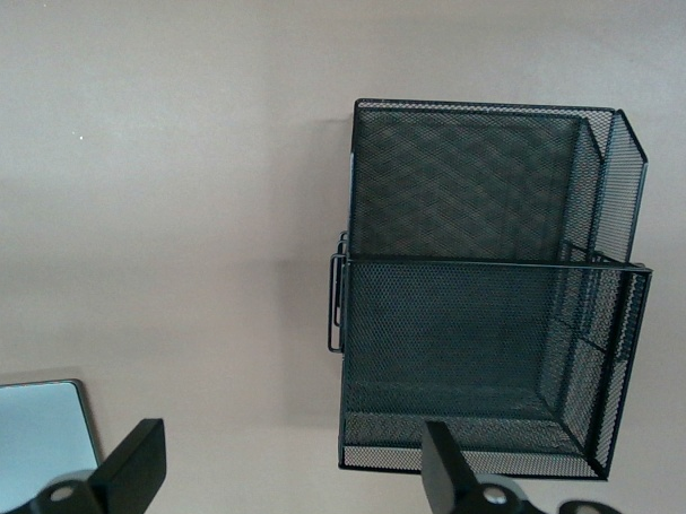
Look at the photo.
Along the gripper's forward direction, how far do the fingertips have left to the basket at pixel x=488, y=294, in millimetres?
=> 343
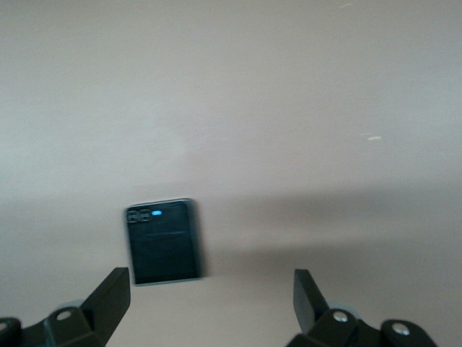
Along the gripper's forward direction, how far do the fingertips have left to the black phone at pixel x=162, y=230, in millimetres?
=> 131
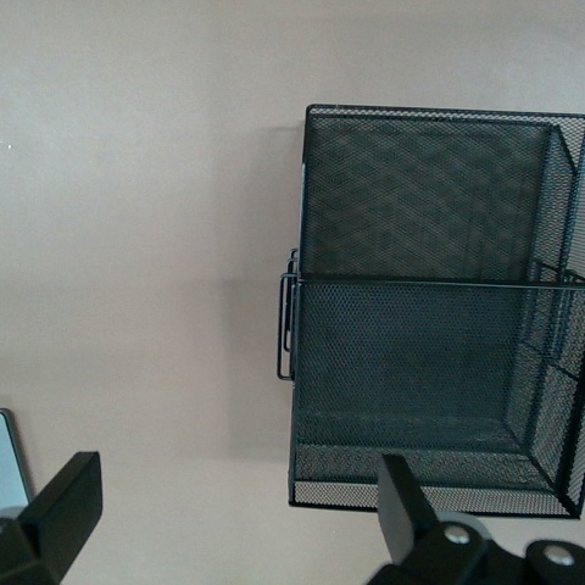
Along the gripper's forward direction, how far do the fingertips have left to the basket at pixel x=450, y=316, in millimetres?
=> 341
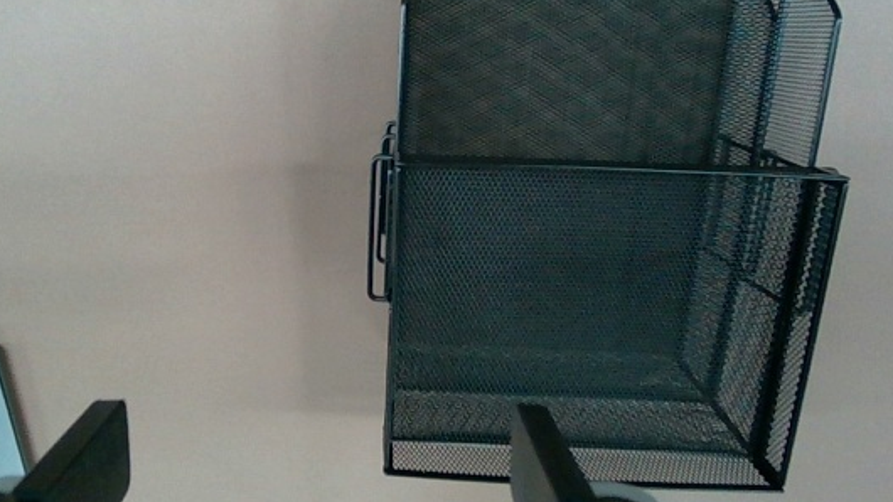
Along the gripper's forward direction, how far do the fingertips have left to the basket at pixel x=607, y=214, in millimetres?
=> 345
